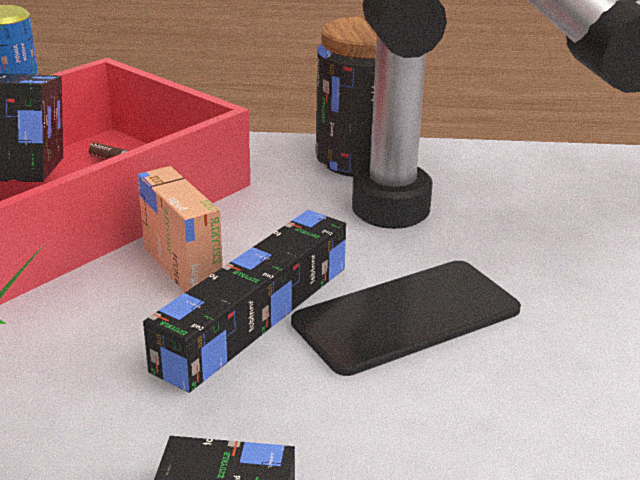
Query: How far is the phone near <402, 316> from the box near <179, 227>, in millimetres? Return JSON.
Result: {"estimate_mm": 172}
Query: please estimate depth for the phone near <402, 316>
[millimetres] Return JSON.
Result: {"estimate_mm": 637}
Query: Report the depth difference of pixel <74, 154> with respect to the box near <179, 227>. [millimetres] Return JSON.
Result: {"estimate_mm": 228}
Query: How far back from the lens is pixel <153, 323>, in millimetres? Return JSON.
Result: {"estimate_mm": 566}
